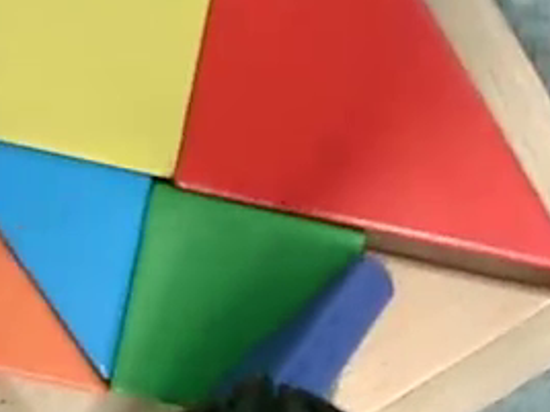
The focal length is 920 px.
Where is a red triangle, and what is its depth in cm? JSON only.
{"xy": [339, 111], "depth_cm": 14.6}
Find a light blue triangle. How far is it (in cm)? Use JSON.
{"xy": [70, 214], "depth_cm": 14.6}
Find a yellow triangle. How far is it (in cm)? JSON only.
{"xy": [42, 27], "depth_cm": 14.2}
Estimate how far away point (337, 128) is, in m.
0.147
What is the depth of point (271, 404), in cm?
11.9
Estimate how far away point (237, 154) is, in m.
0.146
